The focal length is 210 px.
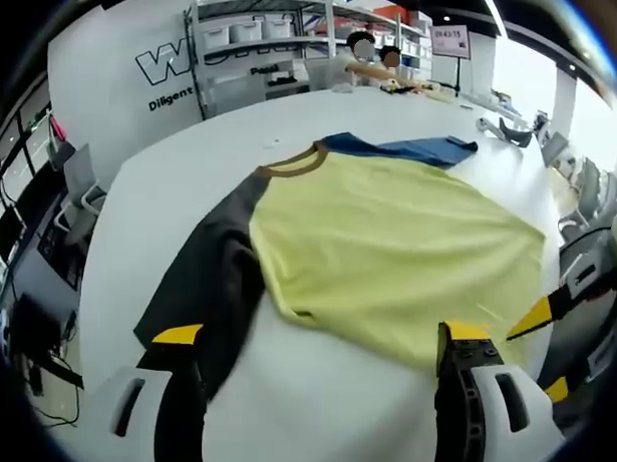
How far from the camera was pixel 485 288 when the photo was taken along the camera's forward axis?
0.507ft

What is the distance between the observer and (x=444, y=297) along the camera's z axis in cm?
15.8

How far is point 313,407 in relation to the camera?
0.371 feet

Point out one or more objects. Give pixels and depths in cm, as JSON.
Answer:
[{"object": "yellow T-shirt", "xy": [396, 243], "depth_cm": 20.8}, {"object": "blue template", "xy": [416, 149], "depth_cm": 36.4}, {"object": "brown collar", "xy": [296, 164], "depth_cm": 33.9}, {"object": "dark grey sleeve", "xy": [211, 282], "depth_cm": 18.2}, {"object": "white table", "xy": [166, 182], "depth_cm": 37.5}]

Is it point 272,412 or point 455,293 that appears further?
point 455,293

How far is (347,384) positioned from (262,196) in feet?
0.790

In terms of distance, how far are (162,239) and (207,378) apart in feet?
0.682

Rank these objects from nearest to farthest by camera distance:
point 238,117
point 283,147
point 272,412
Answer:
point 272,412 → point 283,147 → point 238,117

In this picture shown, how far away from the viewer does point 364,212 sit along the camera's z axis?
0.800 ft

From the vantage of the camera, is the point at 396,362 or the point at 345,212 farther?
the point at 345,212

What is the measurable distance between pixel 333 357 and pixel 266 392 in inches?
2.31

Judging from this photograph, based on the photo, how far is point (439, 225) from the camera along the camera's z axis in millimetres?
219

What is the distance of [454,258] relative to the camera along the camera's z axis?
185 millimetres

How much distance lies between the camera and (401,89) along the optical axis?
3.123ft

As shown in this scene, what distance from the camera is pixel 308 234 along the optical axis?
0.225m

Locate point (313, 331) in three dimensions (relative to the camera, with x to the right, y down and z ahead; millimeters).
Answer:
(4, 80, 157)

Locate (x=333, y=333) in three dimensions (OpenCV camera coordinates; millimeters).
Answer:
(20, 81, 154)

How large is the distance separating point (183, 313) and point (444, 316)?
0.237 m
